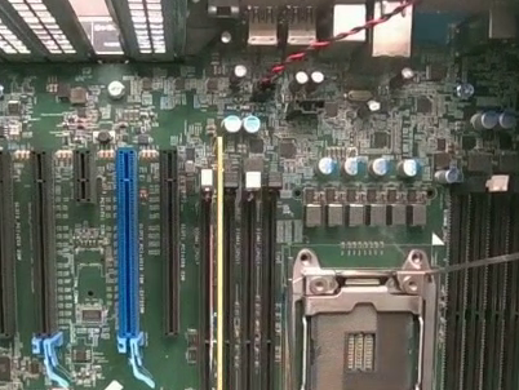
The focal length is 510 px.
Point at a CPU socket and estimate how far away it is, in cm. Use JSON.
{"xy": [359, 364], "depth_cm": 25.6}
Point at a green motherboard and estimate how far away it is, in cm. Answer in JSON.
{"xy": [54, 132], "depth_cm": 24.7}
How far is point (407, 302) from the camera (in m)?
0.25
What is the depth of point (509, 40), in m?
0.25
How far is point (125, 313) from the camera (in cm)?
24.3
